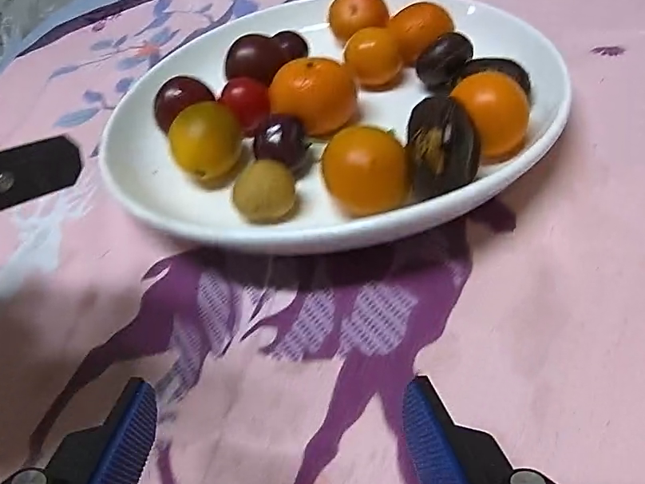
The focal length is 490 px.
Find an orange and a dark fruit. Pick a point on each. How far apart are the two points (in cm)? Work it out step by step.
Orange: at (315, 90), depth ≈ 23.2 cm
Dark fruit: at (178, 93), depth ≈ 25.9 cm
Offset in the image plane ≈ 7.5 cm
Depth offset = 25.9 − 23.2 = 2.7 cm
Straight-line distance = √(offset in the image plane² + depth offset²) = √(7.5² + 2.7²) = 8.0 cm
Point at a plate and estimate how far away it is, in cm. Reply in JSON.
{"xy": [138, 165], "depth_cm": 26.0}
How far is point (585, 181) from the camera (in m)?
0.190
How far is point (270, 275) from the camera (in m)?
0.207
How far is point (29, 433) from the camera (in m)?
0.184
